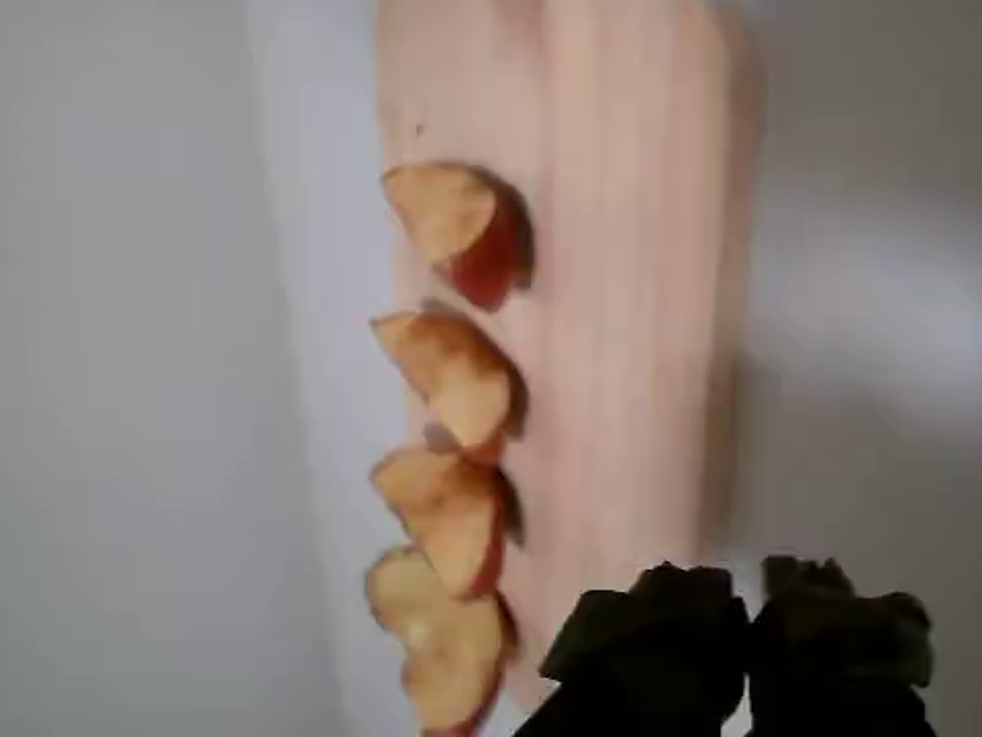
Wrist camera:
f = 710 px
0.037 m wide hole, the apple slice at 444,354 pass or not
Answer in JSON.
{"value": true}
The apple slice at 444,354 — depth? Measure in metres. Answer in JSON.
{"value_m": 0.151}
